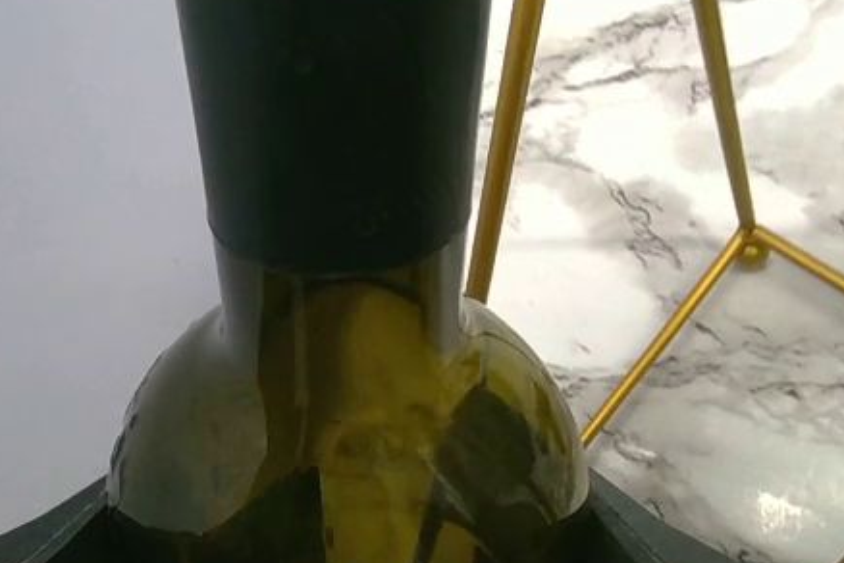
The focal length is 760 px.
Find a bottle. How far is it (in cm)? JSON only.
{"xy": [351, 481], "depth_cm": 8.9}
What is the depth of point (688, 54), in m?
0.285
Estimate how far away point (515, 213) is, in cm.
30.8
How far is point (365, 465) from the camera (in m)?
0.089
